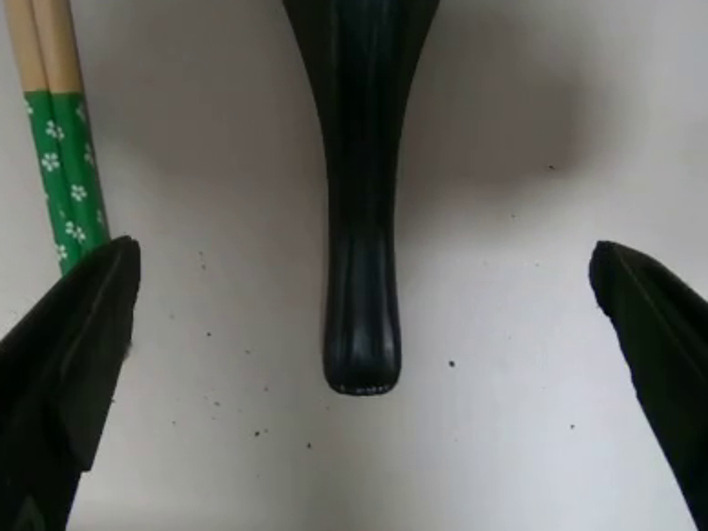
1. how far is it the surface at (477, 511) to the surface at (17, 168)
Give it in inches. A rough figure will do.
about 7 in
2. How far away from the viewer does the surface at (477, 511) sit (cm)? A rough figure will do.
about 20 cm
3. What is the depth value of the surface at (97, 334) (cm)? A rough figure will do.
about 9 cm
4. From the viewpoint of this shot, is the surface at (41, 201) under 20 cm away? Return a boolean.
true
